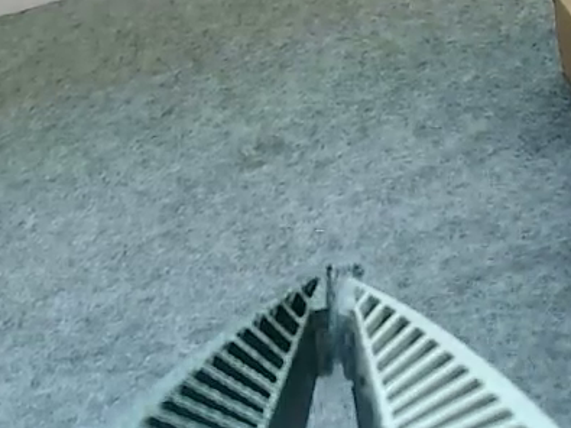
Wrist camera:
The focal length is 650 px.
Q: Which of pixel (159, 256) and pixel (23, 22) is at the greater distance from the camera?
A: pixel (23, 22)
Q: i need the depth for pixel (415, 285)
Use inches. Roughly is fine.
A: 9 inches
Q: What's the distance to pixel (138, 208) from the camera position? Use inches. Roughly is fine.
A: 12 inches
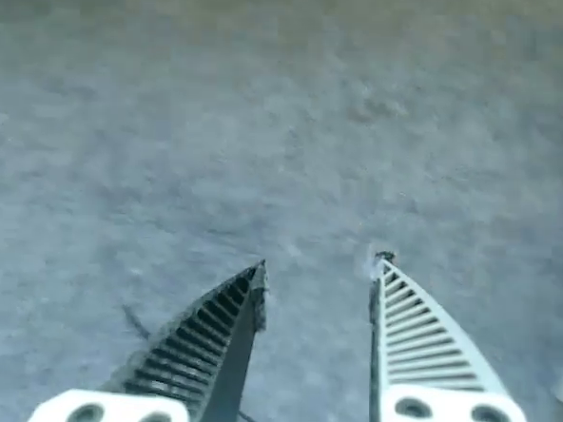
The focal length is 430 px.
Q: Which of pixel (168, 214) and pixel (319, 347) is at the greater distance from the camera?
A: pixel (168, 214)
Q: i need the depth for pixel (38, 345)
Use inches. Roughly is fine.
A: 9 inches
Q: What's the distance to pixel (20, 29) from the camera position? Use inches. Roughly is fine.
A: 14 inches
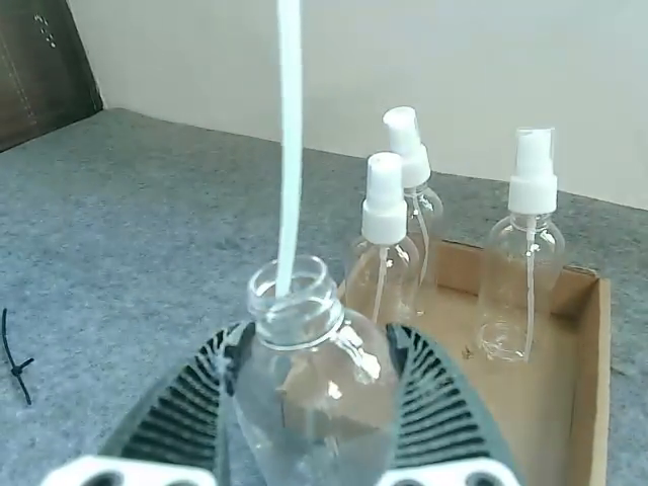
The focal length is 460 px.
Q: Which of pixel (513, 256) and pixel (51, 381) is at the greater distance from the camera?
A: pixel (51, 381)
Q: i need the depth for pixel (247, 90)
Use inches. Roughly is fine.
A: 22 inches
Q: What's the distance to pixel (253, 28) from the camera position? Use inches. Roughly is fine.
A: 20 inches
